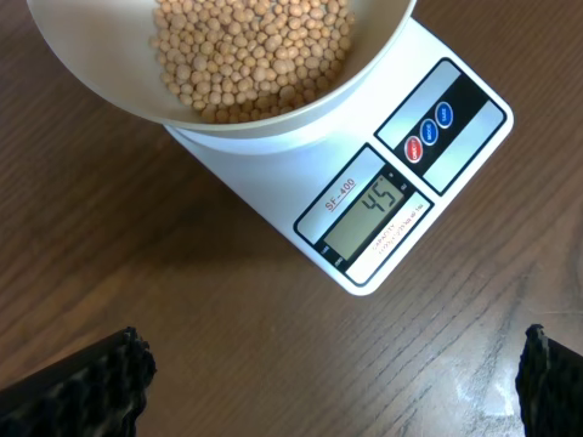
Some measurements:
how far the white scale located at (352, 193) from gripper fingers
Answer in cm.
15.0 cm
is the display located at (379, 200) on the gripper's right side
Reply YES or NO.
YES
Up or down, and how much, to bring the fingers in line with the red button in the wrist camera picture? Answer in cm.
0.3 cm up
Estimate the distance from the camera to the red button. Answer in cm.
24.2 cm
